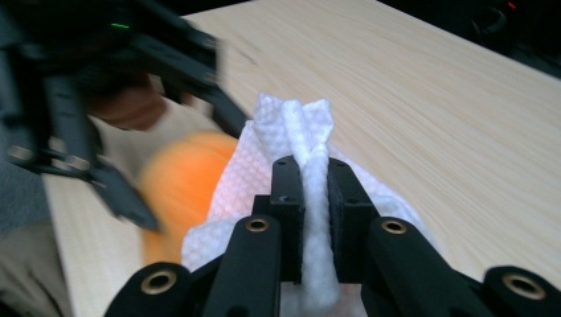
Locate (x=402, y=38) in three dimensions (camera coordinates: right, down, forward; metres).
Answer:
(0.200, -0.195, 0.467)

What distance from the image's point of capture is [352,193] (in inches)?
3.11

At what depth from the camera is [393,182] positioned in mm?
264

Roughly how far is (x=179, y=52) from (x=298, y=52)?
288 mm

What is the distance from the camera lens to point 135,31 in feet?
0.50

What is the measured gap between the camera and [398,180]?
0.877 ft

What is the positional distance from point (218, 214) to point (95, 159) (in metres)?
0.07

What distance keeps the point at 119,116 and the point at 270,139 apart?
11.0 cm

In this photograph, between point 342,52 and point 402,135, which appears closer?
point 402,135

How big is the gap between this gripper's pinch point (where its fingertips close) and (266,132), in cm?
3.2

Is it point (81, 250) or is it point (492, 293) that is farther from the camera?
point (81, 250)

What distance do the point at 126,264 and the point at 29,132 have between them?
0.12 meters

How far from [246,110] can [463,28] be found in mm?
1580

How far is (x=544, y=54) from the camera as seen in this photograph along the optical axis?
1499mm

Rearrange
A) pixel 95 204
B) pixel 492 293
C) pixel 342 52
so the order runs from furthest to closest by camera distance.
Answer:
pixel 342 52 > pixel 95 204 > pixel 492 293

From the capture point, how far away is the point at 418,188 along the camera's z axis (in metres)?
0.26

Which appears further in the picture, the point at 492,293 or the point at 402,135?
the point at 402,135

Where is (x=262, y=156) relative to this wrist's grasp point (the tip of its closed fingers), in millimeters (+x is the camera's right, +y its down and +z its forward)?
(-17, -7, 17)

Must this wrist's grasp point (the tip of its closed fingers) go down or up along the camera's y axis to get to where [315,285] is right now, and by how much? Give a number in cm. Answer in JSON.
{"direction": "down", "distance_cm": 2.8}

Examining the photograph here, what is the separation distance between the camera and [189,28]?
0.16m

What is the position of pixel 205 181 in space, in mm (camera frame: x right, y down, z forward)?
(-30, 10, 118)

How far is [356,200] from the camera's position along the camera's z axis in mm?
76

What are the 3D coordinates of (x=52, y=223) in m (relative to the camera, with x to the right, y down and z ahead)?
(-0.261, 0.075, 0.327)

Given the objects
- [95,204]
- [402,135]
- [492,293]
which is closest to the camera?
[492,293]

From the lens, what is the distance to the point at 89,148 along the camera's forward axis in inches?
4.98

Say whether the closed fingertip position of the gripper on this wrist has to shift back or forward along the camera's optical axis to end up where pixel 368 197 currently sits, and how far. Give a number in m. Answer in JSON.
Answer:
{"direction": "back", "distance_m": 0.036}

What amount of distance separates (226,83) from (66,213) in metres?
0.22
